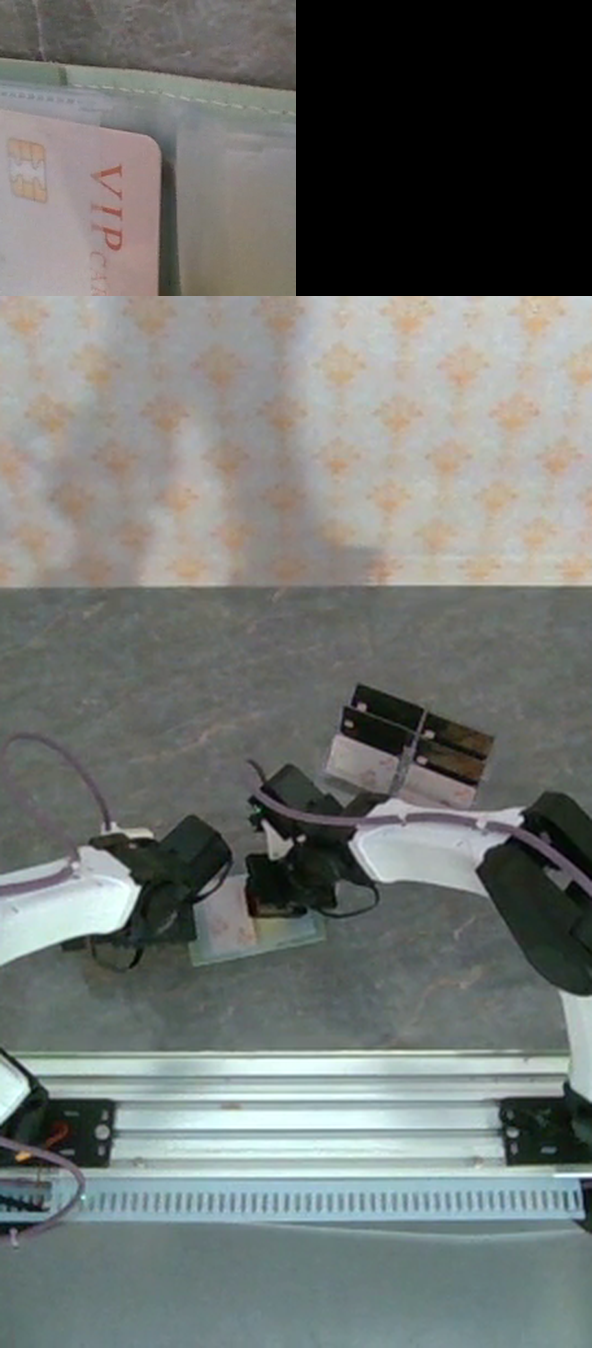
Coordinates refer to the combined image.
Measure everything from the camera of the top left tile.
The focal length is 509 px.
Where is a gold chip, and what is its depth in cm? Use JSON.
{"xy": [26, 170], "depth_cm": 10.1}
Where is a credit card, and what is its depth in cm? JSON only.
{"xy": [43, 245], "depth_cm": 10.4}
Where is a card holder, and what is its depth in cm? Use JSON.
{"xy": [218, 89], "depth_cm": 7.9}
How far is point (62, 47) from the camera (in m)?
0.093
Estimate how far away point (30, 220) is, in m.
0.104
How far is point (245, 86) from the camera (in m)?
0.077
